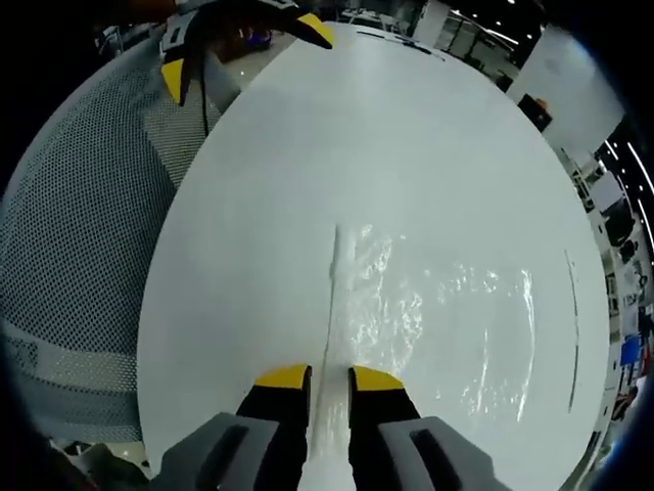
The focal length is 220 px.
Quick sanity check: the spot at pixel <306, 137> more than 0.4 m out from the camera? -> no
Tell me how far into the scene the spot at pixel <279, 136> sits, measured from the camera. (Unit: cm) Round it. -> Looks like 19 cm.
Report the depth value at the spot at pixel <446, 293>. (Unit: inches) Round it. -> The depth is 6 in.
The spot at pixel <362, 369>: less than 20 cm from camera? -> yes
